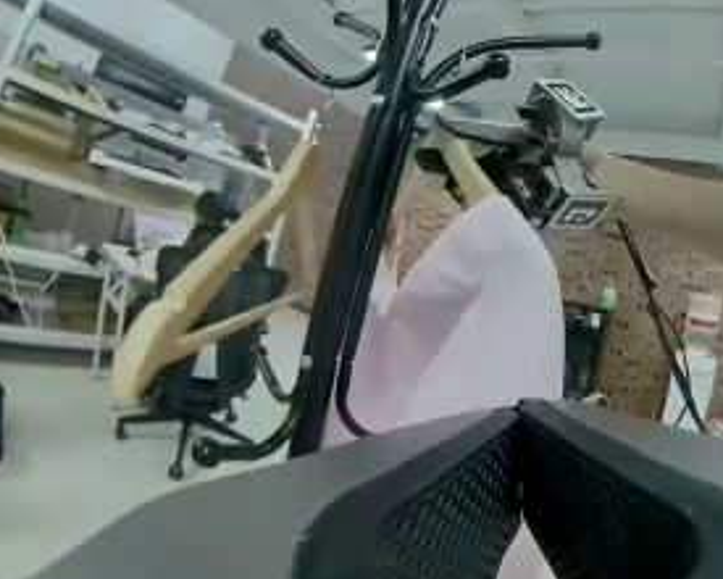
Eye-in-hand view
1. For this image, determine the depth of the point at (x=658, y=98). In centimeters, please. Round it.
I'd estimate 220 cm.
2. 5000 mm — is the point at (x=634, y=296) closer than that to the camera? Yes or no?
Yes
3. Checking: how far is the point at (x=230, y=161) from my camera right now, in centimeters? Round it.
Roughly 255 cm.
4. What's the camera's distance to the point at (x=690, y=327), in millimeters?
2278 mm from the camera.
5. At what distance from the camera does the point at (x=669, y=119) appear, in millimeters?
That's 2356 mm.
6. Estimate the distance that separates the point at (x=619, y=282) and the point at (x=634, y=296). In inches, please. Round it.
About 6 in, straight-line.
